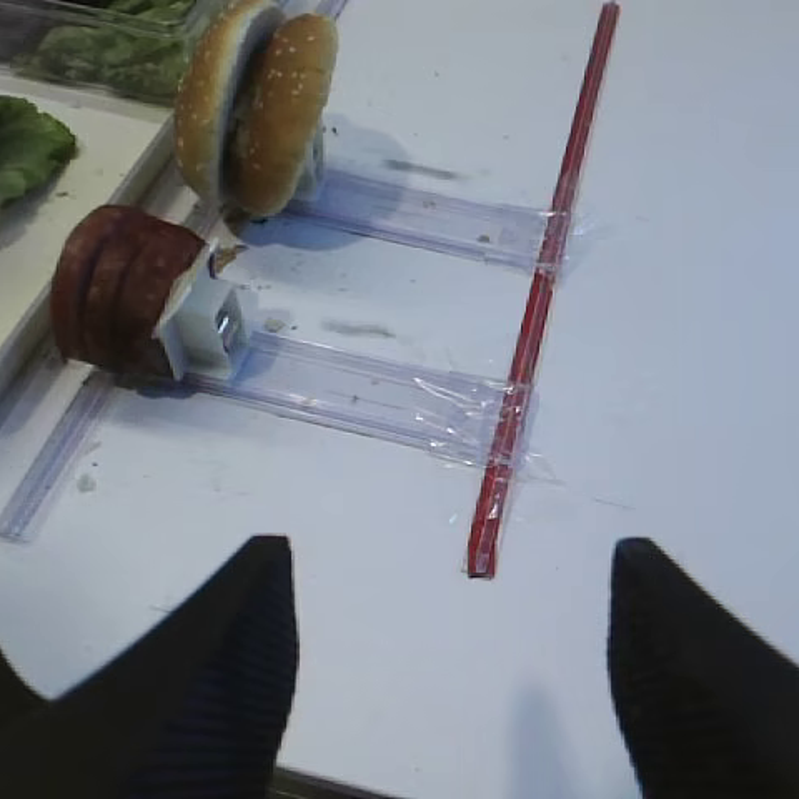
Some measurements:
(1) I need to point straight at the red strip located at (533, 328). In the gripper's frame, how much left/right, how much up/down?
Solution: The sideways and vertical offset from the gripper's axis to the red strip located at (533, 328) is 0.038 meters right and 0.042 meters down.
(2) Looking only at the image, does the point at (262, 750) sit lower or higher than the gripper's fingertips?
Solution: In the image, the point at (262, 750) appears lower than the gripper's fingertips.
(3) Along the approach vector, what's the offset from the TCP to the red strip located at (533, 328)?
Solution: In the gripper's forward direction, the gap from the tips to the red strip located at (533, 328) measures 0.250 meters.
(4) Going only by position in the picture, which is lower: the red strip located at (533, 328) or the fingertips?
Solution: In the picture, the fingertips appear lower than the red strip located at (533, 328).
